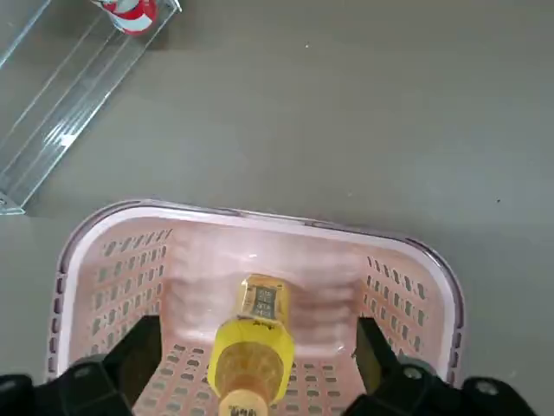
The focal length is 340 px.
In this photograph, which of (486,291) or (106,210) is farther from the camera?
(486,291)

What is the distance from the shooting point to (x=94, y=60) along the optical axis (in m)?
0.397

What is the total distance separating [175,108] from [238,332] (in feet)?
0.932

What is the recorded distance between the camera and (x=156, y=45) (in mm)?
402

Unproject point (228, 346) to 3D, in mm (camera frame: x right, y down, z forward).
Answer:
(-36, 95, 239)

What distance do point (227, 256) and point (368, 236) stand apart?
0.696ft

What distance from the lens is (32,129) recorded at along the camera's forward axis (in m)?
0.402

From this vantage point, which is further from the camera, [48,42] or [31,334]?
[31,334]

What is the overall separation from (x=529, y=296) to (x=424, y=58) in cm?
32.7

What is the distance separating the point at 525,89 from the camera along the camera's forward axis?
408mm

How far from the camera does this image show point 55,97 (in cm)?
40.0

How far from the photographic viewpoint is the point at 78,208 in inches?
16.25

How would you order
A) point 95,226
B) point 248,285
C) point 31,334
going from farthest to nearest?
point 31,334, point 248,285, point 95,226

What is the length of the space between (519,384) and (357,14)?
0.508 metres

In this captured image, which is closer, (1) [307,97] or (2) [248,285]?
(2) [248,285]

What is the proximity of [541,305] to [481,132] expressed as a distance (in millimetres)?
233

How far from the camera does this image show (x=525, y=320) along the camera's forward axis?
0.424 meters

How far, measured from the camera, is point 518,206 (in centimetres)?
41.6

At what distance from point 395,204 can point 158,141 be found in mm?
300

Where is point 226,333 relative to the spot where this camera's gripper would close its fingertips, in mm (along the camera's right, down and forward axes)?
(-31, 39, 94)

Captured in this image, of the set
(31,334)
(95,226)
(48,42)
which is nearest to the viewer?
(95,226)

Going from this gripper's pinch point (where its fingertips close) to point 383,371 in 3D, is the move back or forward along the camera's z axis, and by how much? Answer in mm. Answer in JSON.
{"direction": "back", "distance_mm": 52}

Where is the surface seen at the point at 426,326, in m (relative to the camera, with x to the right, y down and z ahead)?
(0.118, 0.091, 0.268)

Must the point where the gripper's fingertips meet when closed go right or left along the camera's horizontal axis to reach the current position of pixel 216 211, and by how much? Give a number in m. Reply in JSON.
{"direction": "left", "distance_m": 0.037}

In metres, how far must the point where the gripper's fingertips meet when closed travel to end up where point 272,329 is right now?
0.104

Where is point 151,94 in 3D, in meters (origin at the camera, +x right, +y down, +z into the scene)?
(-0.153, -0.144, 0.405)

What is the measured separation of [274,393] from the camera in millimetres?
216
